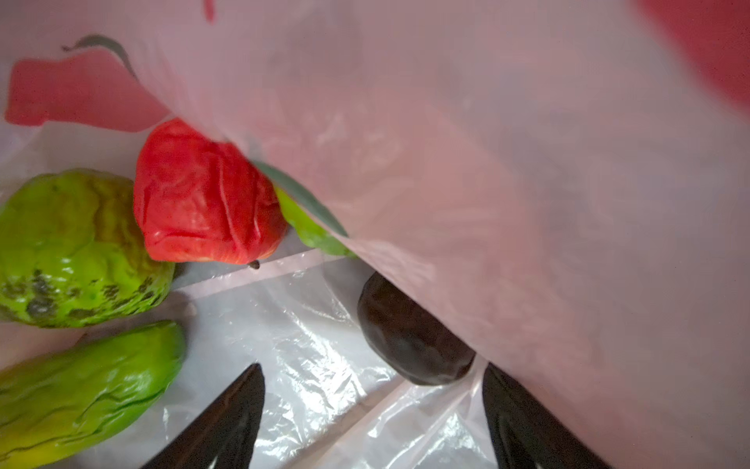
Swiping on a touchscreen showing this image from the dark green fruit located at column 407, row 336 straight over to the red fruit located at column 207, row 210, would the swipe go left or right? left
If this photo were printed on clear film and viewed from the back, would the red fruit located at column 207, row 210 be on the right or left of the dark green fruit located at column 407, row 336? right
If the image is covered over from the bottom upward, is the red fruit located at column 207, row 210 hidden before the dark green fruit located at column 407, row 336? no
